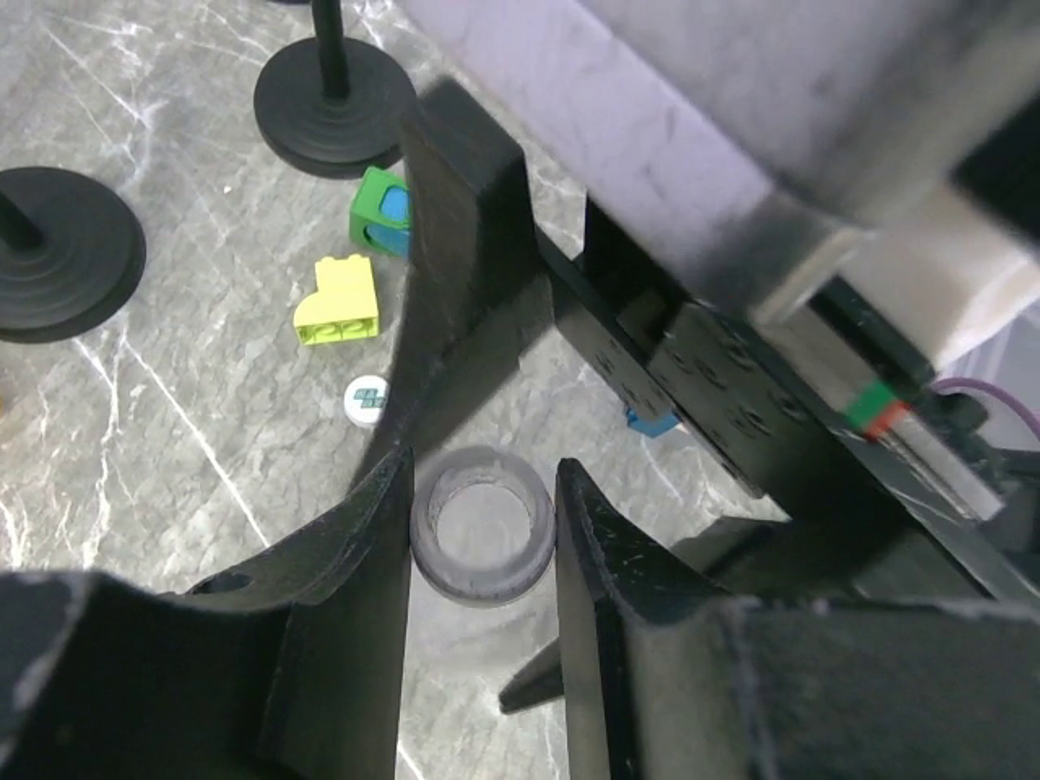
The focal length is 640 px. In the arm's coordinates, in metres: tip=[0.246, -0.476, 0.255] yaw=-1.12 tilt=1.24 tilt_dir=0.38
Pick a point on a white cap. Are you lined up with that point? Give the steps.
White cap: pixel (366, 394)
Spot straight below the gripper: (429, 563)
Error right in the image ≈ -0.043 m
Error up in the image ≈ 0.094 m
Image right, in the arm's axes = (cos(yaw), sin(yaw)) = (cos(-1.12), sin(-1.12)) = (0.436, -0.900)
Image up, in the arm's axes = (-sin(yaw), cos(yaw)) = (0.900, 0.436)
Move = error right × image right + error up × image up = -0.043 × (0.436, -0.900) + 0.094 × (0.900, 0.436) = (0.066, 0.080) m
Target = tip + move = (0.246, -0.476) + (0.066, 0.080) = (0.312, -0.396) m
Distance to move = √(0.066² + 0.080²) = 0.104 m
Lined up (within 0.02 m)? 0.104 ≥ 0.02, so no
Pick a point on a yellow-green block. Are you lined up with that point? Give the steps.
Yellow-green block: pixel (342, 312)
Spot straight below the gripper: (429, 563)
Error right in the image ≈ -0.060 m
Error up in the image ≈ 0.135 m
Image right, in the arm's axes = (cos(yaw), sin(yaw)) = (cos(-1.12), sin(-1.12)) = (0.436, -0.900)
Image up, in the arm's axes = (-sin(yaw), cos(yaw)) = (0.900, 0.436)
Move = error right × image right + error up × image up = -0.060 × (0.436, -0.900) + 0.135 × (0.900, 0.436) = (0.095, 0.113) m
Target = tip + move = (0.246, -0.476) + (0.095, 0.113) = (0.341, -0.363) m
Distance to move = √(0.095² + 0.113²) = 0.148 m
Lined up (within 0.02 m)? 0.148 ≥ 0.02, so no
